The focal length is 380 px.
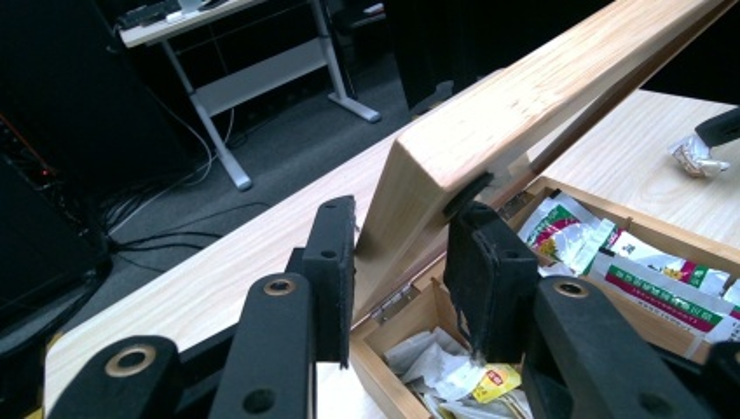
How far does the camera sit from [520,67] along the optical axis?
0.08m

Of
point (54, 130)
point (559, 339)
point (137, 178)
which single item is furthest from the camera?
point (137, 178)

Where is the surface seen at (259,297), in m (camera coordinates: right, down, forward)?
(-0.020, 0.016, 0.068)

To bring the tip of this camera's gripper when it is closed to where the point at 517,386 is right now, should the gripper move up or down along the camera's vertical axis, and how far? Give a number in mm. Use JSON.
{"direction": "down", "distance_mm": 100}

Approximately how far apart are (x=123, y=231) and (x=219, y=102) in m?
0.74

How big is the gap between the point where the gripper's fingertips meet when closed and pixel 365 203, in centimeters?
37.3

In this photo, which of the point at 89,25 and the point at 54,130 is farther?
the point at 54,130

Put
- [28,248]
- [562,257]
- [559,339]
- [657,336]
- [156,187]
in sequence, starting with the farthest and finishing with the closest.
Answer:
[156,187] > [28,248] > [562,257] > [657,336] > [559,339]

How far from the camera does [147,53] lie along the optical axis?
5.324ft

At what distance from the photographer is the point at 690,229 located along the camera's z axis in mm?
353

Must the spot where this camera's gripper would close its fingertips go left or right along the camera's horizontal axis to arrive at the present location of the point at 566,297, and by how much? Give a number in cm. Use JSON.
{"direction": "right", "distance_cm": 2.6}

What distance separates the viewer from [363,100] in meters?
2.23

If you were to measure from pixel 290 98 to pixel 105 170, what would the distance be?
112.8 centimetres

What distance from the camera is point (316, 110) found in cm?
226.1

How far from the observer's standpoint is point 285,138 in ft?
6.78

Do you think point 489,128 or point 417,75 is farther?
point 417,75

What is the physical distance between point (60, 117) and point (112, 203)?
528 mm

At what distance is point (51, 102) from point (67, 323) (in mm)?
834

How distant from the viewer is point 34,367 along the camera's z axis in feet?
4.00

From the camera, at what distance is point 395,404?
21.9cm

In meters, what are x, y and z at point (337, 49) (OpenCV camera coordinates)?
(-0.179, -0.881, 2.079)

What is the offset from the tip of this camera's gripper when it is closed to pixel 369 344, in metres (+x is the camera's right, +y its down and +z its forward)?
(-0.010, 0.086, 0.148)

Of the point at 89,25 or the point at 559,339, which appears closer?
the point at 559,339

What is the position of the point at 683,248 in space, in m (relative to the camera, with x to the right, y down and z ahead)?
(0.217, 0.027, 0.261)

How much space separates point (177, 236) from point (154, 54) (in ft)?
2.62

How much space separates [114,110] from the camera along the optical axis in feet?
4.94

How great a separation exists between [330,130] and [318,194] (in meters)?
1.58
